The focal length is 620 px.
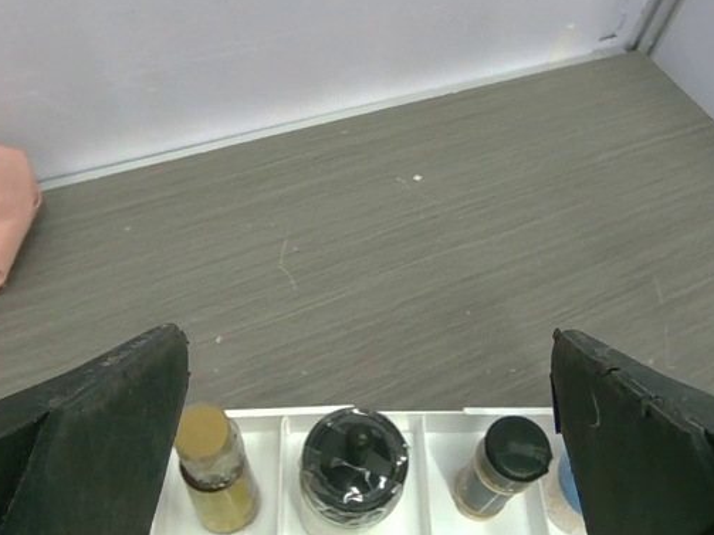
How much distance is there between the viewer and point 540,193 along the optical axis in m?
0.634

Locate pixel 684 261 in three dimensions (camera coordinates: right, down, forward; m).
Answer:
(0.326, -0.006, 0.596)

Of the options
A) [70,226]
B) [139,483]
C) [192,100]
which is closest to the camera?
[139,483]

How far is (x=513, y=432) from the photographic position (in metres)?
0.371

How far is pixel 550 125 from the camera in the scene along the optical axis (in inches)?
27.37

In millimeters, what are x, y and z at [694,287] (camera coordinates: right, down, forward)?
(327, 19, 579)

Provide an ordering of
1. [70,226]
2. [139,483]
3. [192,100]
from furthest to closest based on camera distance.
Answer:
1. [192,100]
2. [70,226]
3. [139,483]

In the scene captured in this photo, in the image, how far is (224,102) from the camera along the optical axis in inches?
24.60

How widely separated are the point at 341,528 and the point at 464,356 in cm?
20.2

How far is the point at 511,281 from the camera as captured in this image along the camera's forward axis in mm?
566

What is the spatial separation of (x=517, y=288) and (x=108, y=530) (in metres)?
0.495

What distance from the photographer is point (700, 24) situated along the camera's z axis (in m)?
0.742

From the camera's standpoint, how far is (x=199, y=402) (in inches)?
18.85

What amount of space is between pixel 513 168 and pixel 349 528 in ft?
1.396

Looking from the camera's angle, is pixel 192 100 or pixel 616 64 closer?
pixel 192 100

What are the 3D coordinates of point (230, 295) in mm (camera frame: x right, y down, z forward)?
(-109, 25, 535)

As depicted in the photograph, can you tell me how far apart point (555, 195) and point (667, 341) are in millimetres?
184

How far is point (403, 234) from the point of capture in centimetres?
58.8

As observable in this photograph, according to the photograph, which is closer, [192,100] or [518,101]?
[192,100]

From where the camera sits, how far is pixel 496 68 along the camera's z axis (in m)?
0.743

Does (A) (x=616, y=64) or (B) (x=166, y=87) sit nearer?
(B) (x=166, y=87)

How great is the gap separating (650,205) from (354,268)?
0.330 m

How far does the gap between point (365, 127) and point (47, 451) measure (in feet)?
1.999
